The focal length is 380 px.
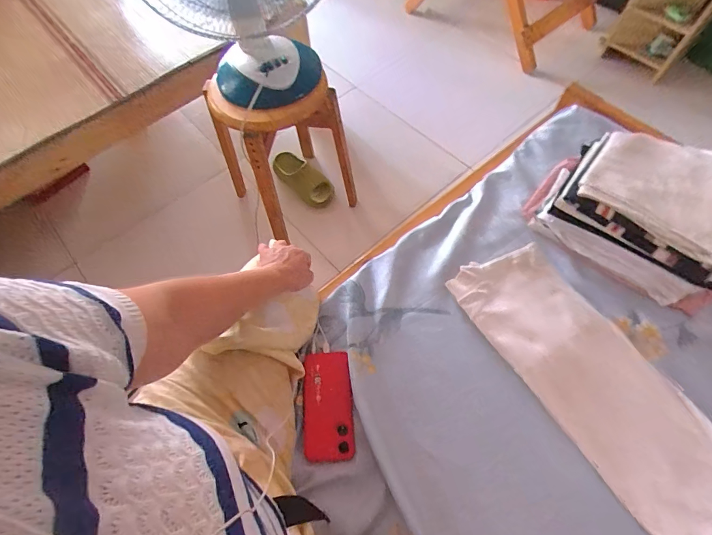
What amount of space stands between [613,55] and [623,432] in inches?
66.72

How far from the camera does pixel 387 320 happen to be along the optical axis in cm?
68.9

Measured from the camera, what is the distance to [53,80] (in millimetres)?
1038

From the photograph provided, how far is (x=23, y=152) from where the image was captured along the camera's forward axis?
970mm

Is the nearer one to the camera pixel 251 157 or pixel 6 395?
pixel 6 395

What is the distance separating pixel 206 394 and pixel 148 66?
1026 millimetres

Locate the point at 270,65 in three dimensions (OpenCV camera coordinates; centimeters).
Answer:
(-20.2, -47.8, 90.1)

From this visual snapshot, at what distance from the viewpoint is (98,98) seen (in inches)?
39.29

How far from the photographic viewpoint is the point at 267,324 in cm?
59.3

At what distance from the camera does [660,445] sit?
576mm

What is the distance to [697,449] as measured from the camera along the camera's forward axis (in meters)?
0.566

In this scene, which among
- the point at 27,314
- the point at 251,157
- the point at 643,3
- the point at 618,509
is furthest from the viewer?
the point at 643,3

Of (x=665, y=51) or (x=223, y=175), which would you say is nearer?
(x=223, y=175)

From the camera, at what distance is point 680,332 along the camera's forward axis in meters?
0.662

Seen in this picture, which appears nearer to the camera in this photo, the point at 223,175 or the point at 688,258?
the point at 688,258

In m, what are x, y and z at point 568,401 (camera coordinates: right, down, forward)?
(0.344, 0.217, 0.617)

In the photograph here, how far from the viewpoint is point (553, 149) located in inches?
33.15

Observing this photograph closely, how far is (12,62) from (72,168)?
0.357 metres

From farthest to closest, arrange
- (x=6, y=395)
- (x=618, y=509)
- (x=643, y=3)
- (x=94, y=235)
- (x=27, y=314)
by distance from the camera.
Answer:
1. (x=643, y=3)
2. (x=94, y=235)
3. (x=618, y=509)
4. (x=27, y=314)
5. (x=6, y=395)

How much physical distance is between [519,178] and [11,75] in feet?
4.561

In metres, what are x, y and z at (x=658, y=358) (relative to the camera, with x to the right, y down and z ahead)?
(0.503, 0.151, 0.632)

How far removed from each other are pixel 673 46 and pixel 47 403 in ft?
6.703

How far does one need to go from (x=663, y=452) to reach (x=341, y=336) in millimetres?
524
